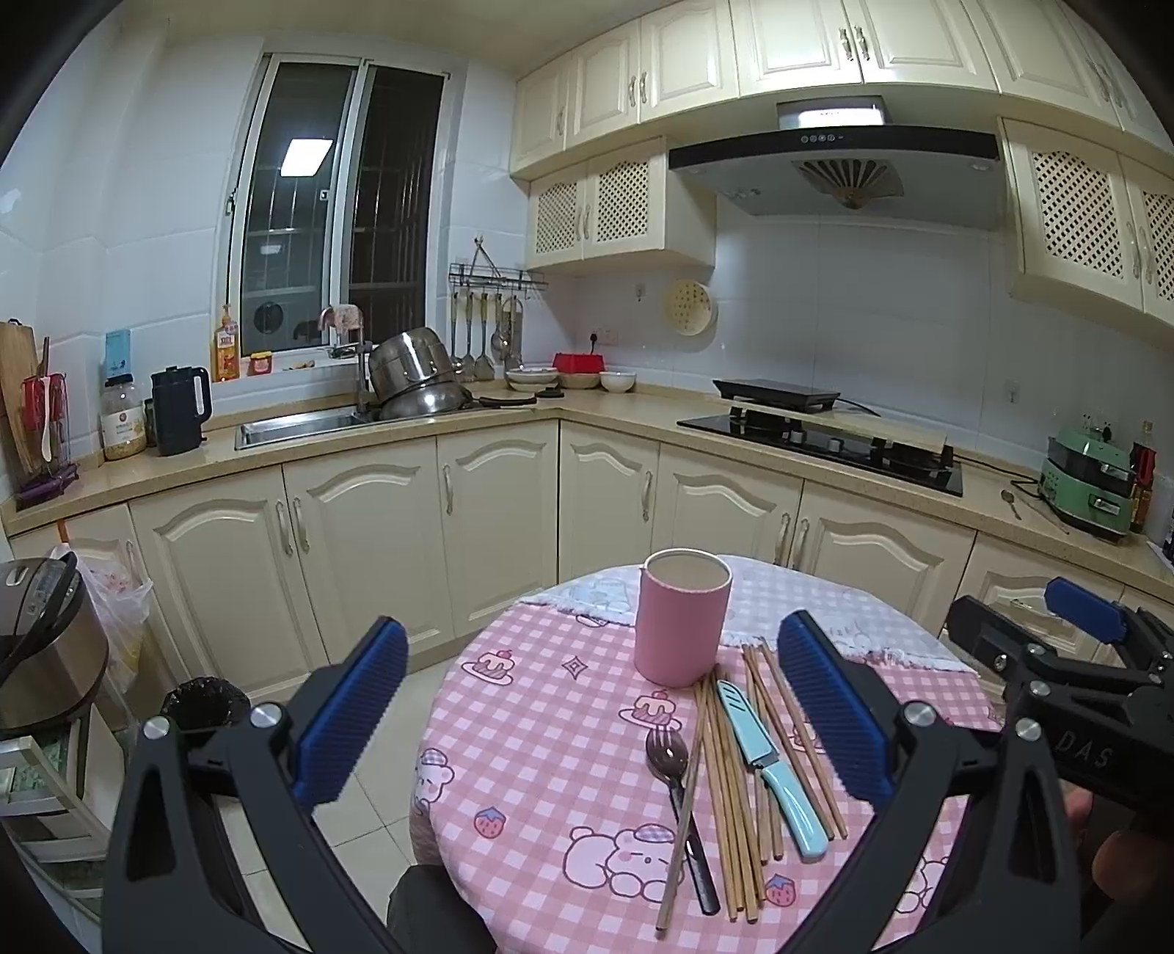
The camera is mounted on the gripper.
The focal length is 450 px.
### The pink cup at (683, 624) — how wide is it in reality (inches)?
3.1

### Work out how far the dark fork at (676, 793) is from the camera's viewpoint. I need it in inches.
10.8

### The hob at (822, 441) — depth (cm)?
103.3

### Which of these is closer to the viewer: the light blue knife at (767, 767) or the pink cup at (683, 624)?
light blue knife

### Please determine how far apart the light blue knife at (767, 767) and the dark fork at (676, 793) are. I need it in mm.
74

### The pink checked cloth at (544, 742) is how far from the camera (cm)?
32.5

